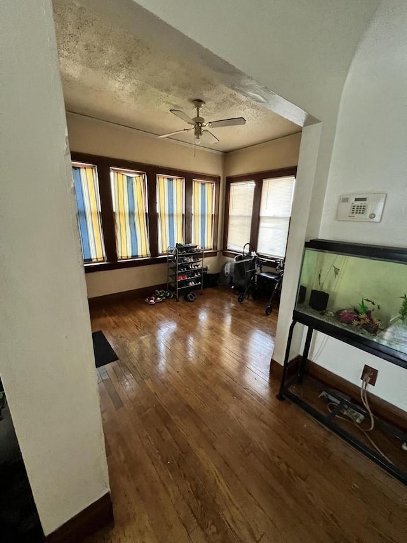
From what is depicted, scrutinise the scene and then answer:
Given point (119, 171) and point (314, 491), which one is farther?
point (119, 171)

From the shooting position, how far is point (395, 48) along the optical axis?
4.25 ft

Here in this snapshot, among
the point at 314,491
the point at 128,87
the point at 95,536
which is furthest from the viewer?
the point at 128,87

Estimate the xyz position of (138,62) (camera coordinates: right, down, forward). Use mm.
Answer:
(-542, -1741, 1791)

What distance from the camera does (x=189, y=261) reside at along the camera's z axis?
13.1 ft

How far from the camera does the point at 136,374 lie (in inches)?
81.1

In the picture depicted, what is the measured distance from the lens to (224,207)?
4.72m

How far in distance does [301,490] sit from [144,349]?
1.78 m

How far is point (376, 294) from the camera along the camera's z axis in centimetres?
149

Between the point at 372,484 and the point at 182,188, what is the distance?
4199mm

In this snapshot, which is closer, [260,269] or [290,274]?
[290,274]

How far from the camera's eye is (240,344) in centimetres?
259

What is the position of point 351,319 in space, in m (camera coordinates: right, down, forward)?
(1.04, 0.34, 1.51)

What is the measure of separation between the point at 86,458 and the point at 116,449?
61 centimetres

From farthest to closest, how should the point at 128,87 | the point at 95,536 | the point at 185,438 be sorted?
the point at 128,87 → the point at 185,438 → the point at 95,536

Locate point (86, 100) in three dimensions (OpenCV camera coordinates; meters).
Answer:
(-1.35, -1.98, 2.49)

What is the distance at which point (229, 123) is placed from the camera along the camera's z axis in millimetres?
2260

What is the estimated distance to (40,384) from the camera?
75 cm

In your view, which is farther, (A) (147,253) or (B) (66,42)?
(A) (147,253)

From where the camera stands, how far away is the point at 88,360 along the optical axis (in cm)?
84

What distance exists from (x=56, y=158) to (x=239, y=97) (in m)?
2.36

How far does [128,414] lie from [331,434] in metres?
1.50

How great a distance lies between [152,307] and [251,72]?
10.3 feet
